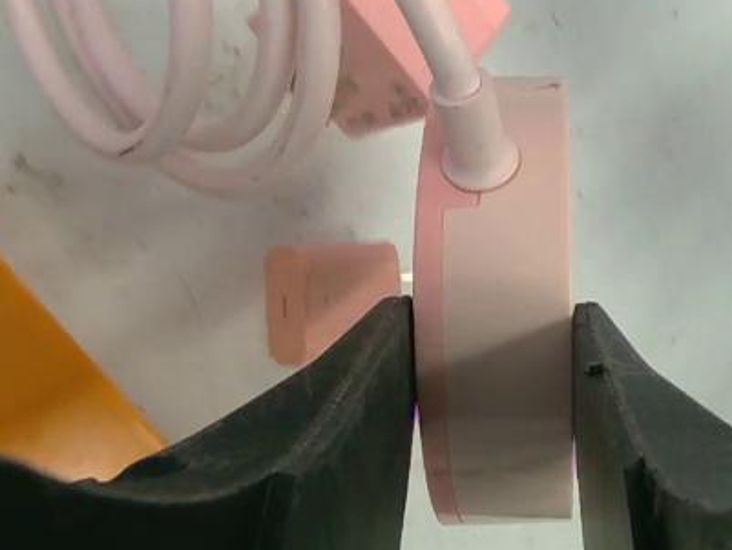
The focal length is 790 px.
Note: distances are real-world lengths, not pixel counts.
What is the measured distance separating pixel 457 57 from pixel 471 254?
32 millimetres

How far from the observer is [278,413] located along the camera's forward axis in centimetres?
9.6

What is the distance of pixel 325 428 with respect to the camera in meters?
0.09

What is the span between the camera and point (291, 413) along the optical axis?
95 millimetres

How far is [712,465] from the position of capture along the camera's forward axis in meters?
0.07

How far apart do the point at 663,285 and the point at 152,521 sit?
0.43 meters

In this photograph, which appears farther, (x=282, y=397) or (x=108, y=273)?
(x=108, y=273)

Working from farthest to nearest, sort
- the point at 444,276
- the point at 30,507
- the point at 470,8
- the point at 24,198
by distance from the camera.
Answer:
the point at 470,8 > the point at 24,198 > the point at 444,276 > the point at 30,507

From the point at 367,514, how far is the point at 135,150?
0.10 m

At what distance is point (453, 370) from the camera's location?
13.4cm

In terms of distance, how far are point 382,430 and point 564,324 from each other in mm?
35

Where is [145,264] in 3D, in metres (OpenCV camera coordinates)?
(-0.071, -0.004, 0.280)

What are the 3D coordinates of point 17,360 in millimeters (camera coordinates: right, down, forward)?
(-83, 20, 214)

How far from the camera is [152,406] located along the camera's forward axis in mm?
281

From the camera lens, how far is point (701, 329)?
1.506 ft

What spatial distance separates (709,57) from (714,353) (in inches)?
7.46

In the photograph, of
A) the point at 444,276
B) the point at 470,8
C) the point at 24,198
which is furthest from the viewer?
the point at 470,8

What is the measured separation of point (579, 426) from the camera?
12.1cm

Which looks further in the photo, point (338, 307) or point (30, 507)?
point (338, 307)

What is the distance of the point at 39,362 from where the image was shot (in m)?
0.22

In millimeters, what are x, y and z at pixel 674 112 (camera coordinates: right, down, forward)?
(186, -98, 448)

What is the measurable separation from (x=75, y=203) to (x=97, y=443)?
0.272ft
